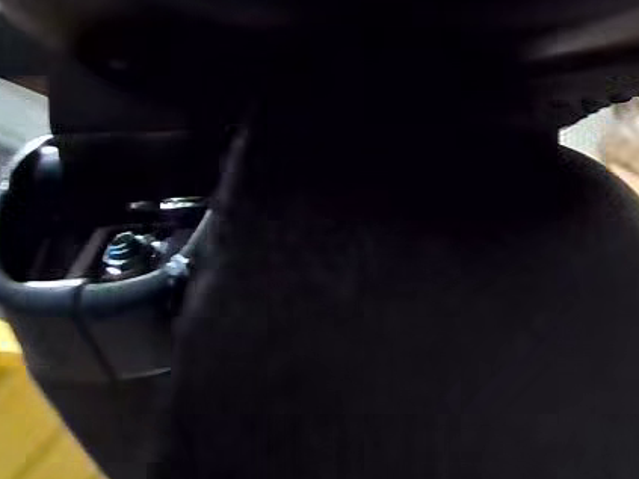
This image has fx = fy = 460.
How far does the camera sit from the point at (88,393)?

About 6.2 cm

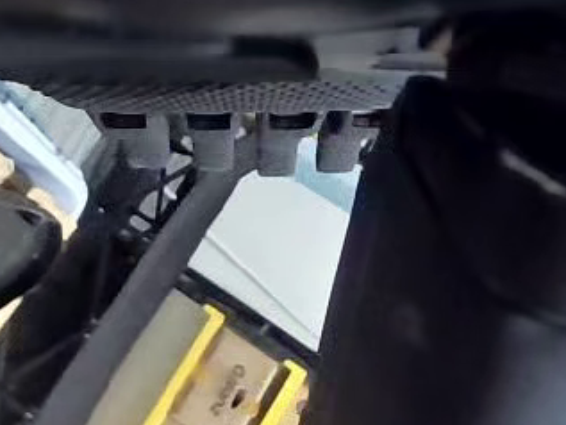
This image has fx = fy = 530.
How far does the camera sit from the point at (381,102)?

About 8.5 cm

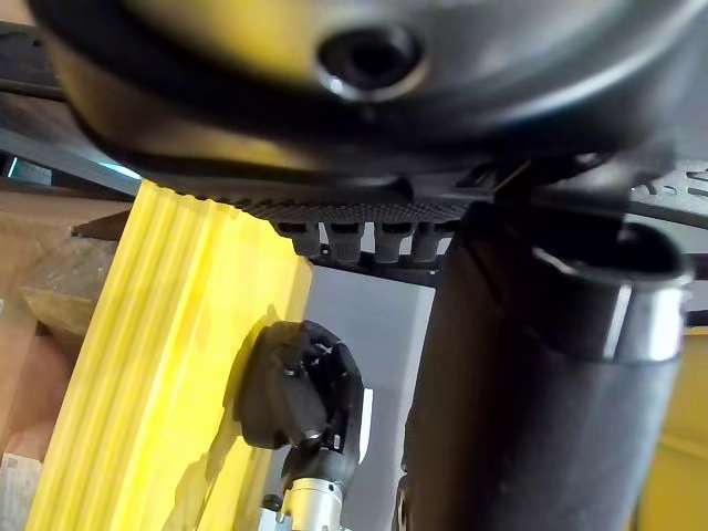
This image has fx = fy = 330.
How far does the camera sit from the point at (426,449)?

About 6.9 cm

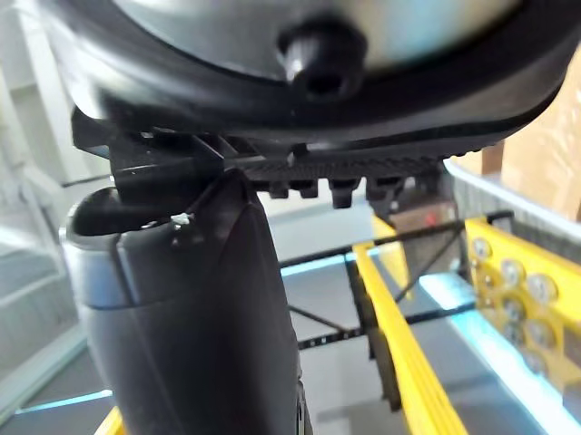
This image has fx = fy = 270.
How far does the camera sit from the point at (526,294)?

About 83.6 cm

